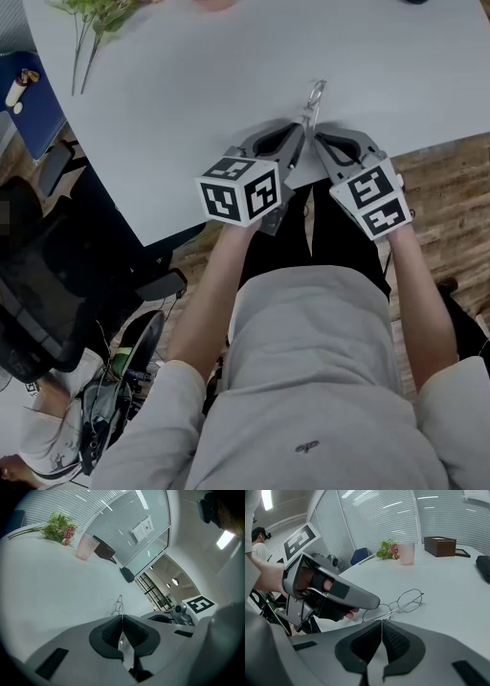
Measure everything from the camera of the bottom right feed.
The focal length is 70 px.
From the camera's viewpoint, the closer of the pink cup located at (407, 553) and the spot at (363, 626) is the spot at (363, 626).
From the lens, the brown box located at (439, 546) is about 22.7 centimeters away.
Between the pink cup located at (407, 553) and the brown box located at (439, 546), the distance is 20.4 centimeters.
